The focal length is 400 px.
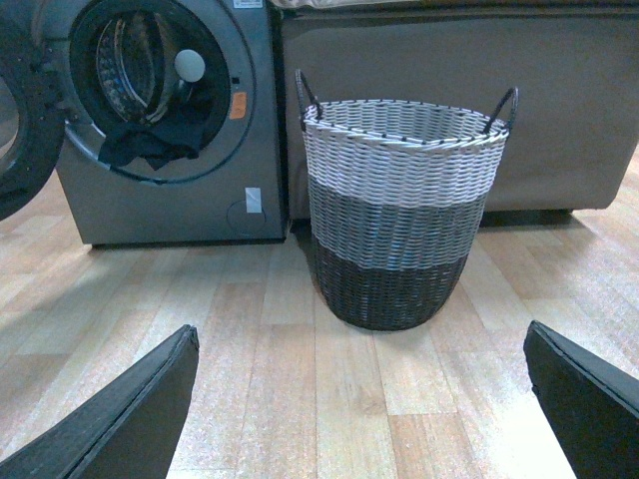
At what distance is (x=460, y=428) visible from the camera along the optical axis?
0.611 metres

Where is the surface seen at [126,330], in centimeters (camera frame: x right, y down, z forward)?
(-41.5, 18.6, 84.8)

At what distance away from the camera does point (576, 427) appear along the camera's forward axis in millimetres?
81

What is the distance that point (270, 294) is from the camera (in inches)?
37.10

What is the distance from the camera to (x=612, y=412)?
73mm

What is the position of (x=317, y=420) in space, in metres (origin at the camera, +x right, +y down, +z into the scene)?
(-0.005, 0.286, 0.643)

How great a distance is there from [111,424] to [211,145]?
99.2cm

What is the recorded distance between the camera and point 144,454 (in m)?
0.077

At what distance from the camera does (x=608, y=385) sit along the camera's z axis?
0.077 meters

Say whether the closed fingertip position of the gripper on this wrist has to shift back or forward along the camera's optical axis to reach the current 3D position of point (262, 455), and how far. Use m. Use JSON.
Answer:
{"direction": "forward", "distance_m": 0.487}

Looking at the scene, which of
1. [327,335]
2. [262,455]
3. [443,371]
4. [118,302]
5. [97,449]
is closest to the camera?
[97,449]

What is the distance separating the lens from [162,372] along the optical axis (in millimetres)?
81

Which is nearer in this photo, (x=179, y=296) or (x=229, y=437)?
(x=229, y=437)

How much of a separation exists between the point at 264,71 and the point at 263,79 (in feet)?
0.058

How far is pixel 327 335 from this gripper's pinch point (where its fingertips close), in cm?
74.3

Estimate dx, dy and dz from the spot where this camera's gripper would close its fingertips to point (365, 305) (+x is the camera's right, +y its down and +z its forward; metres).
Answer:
(0.088, 0.105, 0.726)

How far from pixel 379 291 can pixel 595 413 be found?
72.9 centimetres

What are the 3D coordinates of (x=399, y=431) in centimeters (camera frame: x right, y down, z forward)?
(12.5, 29.3, 61.9)

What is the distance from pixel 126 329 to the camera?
851 mm

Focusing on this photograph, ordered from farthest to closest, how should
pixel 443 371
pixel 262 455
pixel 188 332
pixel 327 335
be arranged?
pixel 327 335 → pixel 443 371 → pixel 262 455 → pixel 188 332

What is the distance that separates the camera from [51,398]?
69.4 cm

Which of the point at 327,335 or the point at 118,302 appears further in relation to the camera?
the point at 118,302

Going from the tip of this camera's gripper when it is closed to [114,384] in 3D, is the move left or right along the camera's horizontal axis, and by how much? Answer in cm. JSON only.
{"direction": "left", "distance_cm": 4.8}

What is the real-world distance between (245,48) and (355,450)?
835 mm

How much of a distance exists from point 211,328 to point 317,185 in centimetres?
38.0

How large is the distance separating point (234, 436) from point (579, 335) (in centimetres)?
69.7

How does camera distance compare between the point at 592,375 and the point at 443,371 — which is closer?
the point at 592,375
